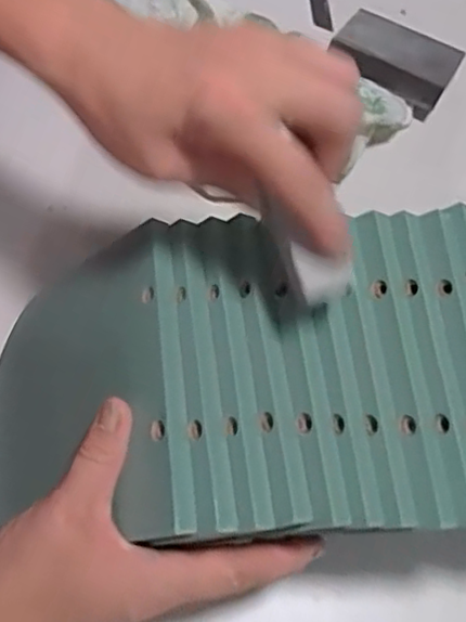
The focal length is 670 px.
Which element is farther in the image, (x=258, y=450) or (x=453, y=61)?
(x=453, y=61)

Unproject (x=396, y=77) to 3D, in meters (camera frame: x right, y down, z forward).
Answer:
(0.131, -0.187, 0.523)

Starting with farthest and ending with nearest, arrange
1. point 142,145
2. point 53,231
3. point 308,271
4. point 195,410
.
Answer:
point 53,231 → point 195,410 → point 308,271 → point 142,145

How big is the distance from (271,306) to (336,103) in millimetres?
108

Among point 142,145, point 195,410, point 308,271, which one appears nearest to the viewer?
point 142,145

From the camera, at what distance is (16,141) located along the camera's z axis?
20.05 inches

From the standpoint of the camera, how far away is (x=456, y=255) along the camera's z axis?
34.7 cm

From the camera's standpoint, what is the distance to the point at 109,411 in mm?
322

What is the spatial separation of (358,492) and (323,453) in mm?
20

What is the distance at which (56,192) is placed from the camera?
0.51 meters

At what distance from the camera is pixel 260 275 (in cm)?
34.1

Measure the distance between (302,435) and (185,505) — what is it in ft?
0.20

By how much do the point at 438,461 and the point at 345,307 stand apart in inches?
3.00

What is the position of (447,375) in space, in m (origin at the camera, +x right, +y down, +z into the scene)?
(0.098, 0.027, 0.332)

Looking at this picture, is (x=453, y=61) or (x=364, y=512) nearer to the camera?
(x=364, y=512)

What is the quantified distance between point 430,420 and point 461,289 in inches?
2.60

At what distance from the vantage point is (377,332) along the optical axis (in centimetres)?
33.5

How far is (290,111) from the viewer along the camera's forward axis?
26.2 centimetres

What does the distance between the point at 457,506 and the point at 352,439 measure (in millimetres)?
49

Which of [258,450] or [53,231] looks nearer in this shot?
[258,450]

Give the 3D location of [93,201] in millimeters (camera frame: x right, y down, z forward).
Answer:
(-108, -85, 506)

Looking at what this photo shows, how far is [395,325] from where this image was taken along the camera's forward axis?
1.106 feet

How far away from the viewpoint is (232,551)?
0.33 metres
